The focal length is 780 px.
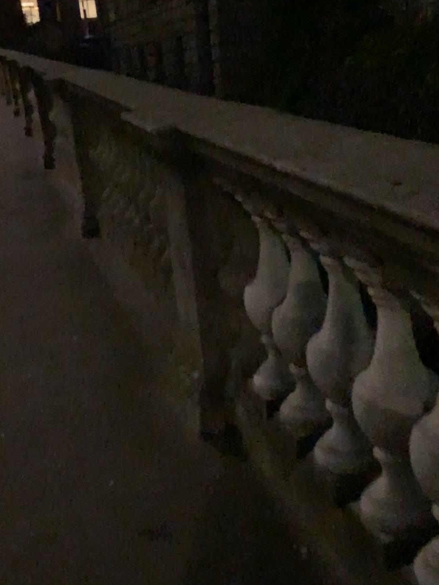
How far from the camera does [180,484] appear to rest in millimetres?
2424

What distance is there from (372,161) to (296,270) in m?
0.72

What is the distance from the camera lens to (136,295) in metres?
4.13

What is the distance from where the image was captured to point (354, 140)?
5.31 ft

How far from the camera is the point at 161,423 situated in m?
2.85

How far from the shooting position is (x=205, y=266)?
2573mm

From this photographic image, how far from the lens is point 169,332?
365 centimetres

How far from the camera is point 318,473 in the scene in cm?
200

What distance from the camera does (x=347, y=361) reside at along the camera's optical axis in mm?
1702

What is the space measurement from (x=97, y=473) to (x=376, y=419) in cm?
124

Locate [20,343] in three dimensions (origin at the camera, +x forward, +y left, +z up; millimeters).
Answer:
(3723, 943, -242)

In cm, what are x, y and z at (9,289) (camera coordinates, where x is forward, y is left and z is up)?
(458, 122, 2)

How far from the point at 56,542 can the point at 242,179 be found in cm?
115

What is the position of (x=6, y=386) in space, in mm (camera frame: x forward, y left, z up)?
(3279, 893, -396)

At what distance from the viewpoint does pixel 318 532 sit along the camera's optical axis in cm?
197
